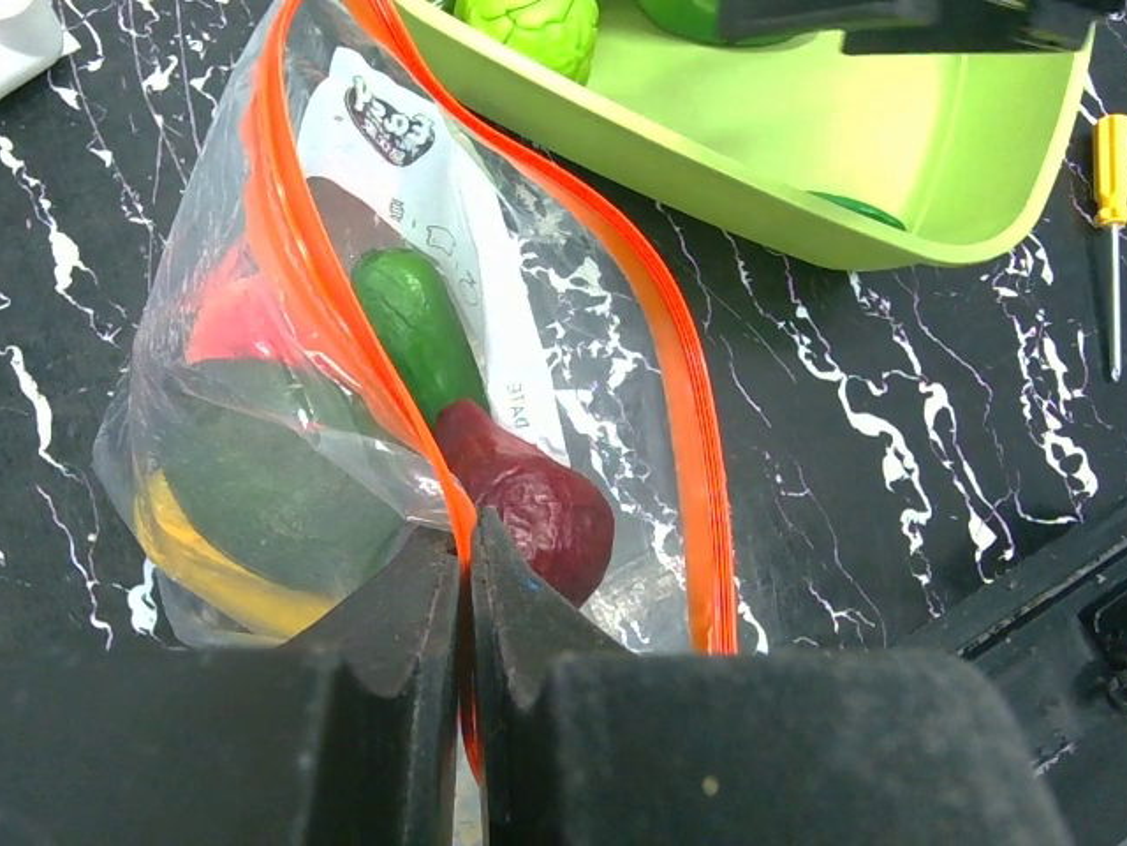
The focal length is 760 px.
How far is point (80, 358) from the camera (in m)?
0.34
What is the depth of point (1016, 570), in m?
0.41
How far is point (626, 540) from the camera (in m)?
0.37
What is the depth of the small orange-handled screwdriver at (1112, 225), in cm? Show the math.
True span: about 16.4 cm
Endpoints: (1112, 115), (1112, 381)
Apparent span = 381 - 115 = 266 px
Depth = focal length * true span / apparent span = 760 * 16.4 / 266 = 46.9 cm
